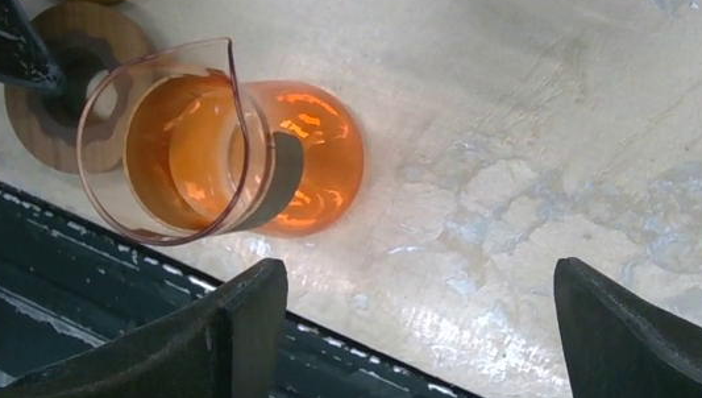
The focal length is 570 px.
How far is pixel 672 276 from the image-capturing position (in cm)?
28.6

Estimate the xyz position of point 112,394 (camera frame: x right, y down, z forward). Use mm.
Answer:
(-28, 23, 72)

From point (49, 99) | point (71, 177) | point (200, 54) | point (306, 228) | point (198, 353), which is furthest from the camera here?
point (71, 177)

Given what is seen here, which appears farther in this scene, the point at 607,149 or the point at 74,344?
the point at 74,344

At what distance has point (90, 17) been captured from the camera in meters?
0.352

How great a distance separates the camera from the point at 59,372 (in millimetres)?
83

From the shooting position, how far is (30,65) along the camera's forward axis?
329mm

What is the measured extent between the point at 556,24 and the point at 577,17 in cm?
1.2

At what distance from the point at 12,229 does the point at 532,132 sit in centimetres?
33.7

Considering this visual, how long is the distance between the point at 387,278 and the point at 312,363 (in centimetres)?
6.9

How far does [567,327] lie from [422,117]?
0.673 ft

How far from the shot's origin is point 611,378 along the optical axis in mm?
100

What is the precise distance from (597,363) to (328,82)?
25.9cm

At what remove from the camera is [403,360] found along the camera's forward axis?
0.331 m

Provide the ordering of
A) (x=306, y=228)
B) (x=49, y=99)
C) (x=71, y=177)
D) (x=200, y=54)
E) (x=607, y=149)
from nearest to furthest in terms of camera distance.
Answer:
(x=200, y=54)
(x=607, y=149)
(x=306, y=228)
(x=49, y=99)
(x=71, y=177)

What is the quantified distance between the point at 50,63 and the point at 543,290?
0.986 ft

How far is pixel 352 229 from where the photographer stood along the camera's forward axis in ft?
1.108

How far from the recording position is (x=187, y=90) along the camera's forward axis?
25.5 centimetres

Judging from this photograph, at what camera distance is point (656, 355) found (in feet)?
0.262

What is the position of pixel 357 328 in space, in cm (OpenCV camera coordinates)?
(0.5, 7.7, 33.9)

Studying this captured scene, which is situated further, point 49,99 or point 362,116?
point 49,99

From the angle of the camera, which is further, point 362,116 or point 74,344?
point 74,344

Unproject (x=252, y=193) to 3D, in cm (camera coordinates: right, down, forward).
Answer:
(-3.6, -0.2, 22.1)
